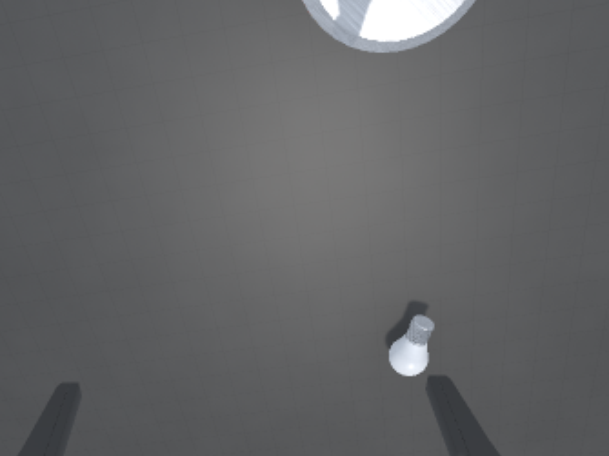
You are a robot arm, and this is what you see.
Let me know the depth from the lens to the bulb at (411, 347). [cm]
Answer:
Depth: 37.5 centimetres.
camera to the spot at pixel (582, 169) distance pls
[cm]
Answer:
34.2 centimetres.
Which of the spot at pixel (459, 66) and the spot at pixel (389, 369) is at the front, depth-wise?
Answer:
Closer: the spot at pixel (459, 66)
